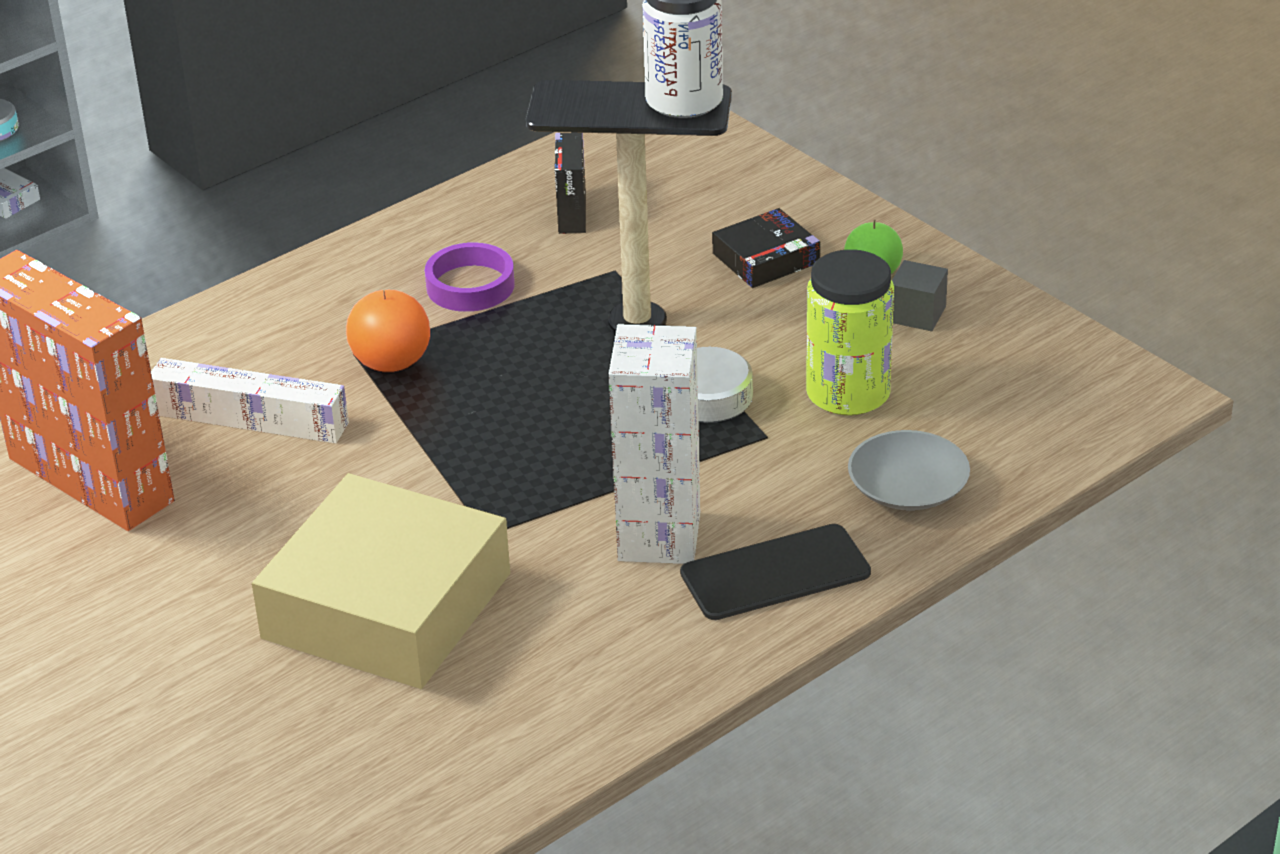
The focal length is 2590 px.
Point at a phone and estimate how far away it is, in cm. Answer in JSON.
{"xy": [774, 571], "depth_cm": 231.5}
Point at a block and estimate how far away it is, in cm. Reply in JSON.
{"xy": [919, 295], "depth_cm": 259.0}
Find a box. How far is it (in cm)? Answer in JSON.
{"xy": [382, 580], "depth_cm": 223.3}
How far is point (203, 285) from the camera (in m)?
3.90
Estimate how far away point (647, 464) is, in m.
2.27
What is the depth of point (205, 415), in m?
2.52
